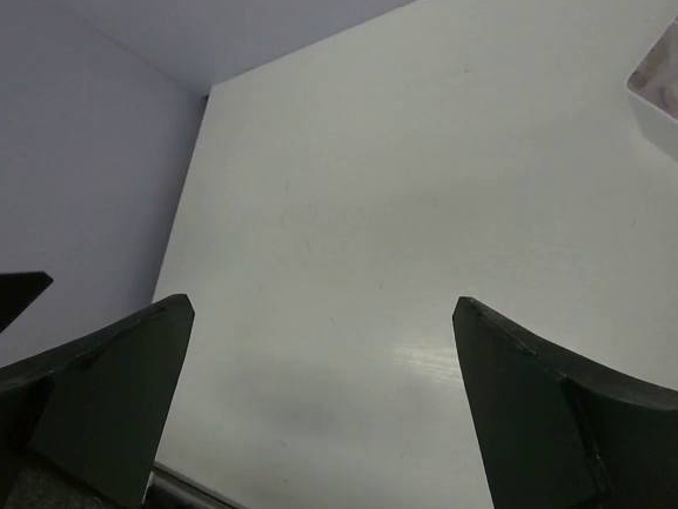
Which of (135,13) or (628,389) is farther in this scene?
(135,13)

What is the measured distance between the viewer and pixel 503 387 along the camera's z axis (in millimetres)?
106

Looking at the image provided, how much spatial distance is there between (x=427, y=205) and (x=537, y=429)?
0.453 m

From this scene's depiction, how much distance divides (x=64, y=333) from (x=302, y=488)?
1.661 feet

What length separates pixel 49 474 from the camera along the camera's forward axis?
0.258ft

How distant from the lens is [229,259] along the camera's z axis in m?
0.729

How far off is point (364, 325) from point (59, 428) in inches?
18.11

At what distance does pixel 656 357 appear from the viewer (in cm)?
35.2

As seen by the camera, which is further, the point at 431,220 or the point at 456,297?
the point at 431,220

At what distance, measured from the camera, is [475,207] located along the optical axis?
0.488m

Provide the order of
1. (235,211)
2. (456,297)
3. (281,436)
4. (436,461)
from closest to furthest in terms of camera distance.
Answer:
(436,461)
(456,297)
(281,436)
(235,211)

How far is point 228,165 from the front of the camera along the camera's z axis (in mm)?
816

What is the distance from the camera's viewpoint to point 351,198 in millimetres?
604

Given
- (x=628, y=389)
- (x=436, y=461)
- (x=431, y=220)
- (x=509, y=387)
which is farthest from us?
(x=431, y=220)

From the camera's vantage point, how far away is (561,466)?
0.078 metres

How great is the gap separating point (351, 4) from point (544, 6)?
0.280 meters

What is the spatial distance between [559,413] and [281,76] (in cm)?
80.5

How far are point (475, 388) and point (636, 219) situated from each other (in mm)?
345

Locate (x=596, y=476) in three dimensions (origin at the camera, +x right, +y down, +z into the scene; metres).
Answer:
(0.038, 0.032, 0.067)

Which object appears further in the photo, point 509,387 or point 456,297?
point 456,297

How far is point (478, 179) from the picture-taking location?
1.626ft

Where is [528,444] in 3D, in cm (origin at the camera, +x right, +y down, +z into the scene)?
(3.8, 3.8, 9.2)

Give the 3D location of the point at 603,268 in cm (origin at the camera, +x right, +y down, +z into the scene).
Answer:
(22.7, 1.2, 39.3)
